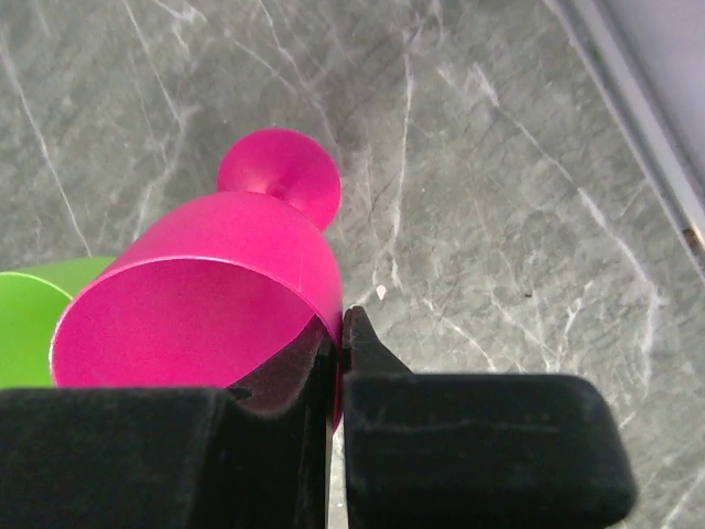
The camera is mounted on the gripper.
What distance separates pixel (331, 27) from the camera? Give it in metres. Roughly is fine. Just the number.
0.29
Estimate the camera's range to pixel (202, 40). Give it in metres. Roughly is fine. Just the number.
0.31
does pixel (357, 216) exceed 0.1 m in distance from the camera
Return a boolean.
true
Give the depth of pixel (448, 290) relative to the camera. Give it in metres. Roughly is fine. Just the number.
0.32
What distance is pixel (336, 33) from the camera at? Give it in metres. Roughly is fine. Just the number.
0.30
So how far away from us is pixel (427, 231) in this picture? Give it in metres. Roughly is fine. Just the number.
0.31
